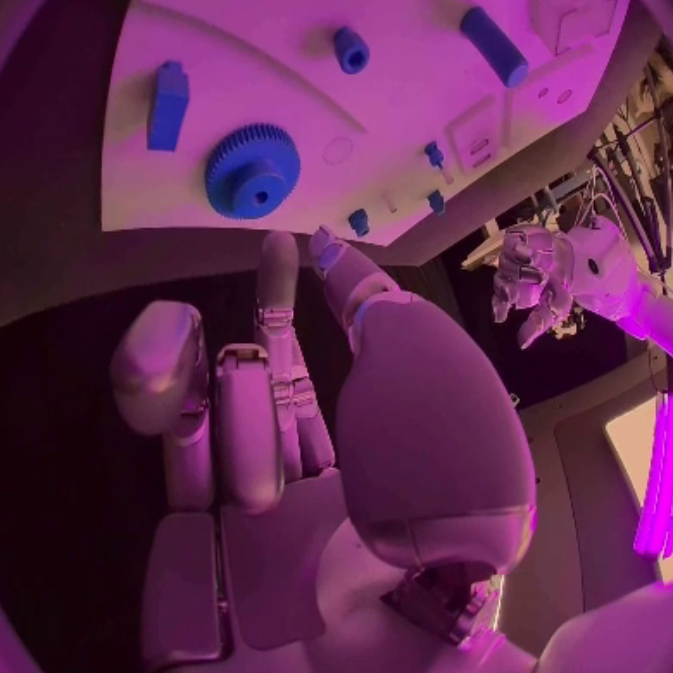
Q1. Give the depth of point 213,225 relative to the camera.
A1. about 15.2 cm

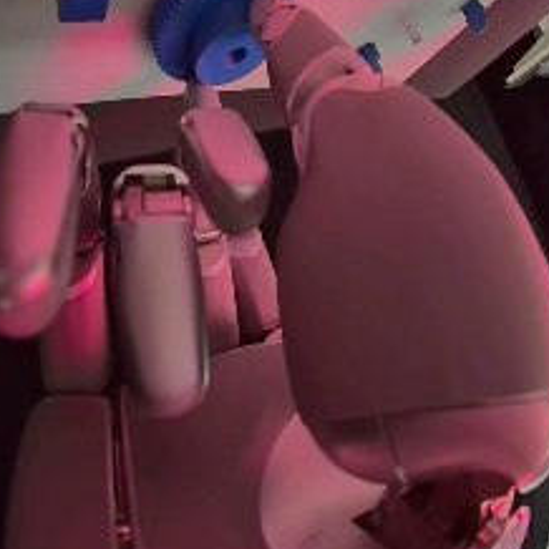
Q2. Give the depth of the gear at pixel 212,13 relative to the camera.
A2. about 9.8 cm

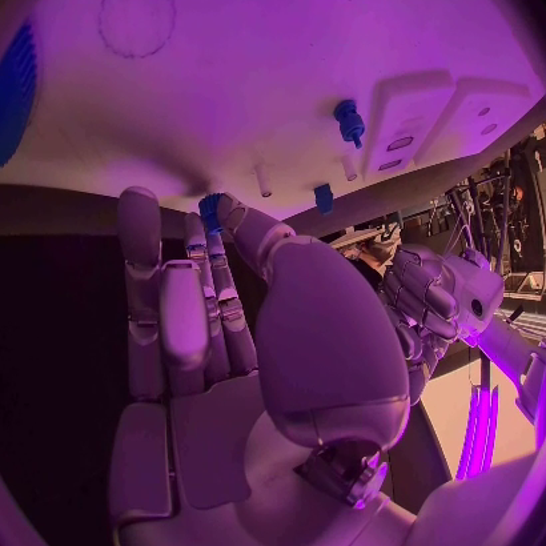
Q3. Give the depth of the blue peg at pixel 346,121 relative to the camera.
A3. about 7.8 cm

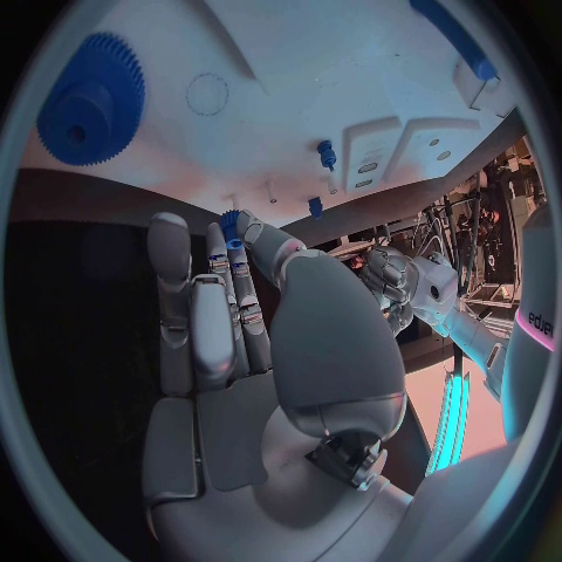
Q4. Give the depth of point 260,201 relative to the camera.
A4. about 18.9 cm

